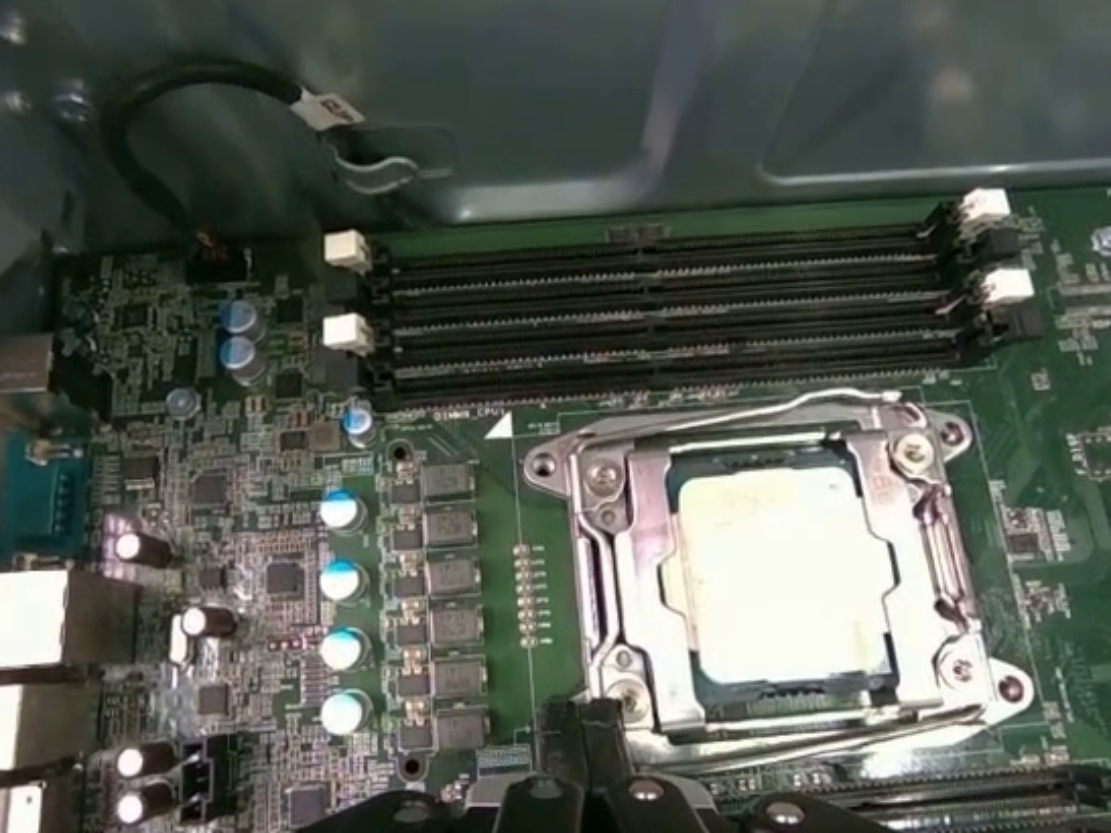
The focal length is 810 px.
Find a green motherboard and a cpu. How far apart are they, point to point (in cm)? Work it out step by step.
Green motherboard: pixel (1083, 411), depth ≈ 18.9 cm
Cpu: pixel (778, 571), depth ≈ 17.0 cm
Difference across the image ≈ 8.6 cm
Depth difference = 18.9 - 17.0 = 1.9 cm
Straight-line distance = sqrt(difference across the image^2 + depth difference^2) = sqrt(8.6^2 + 1.9^2) = 8.8 cm
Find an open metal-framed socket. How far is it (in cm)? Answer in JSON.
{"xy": [600, 533], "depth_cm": 17.5}
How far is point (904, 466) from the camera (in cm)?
17.8
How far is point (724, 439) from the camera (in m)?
0.182
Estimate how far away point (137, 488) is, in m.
0.182
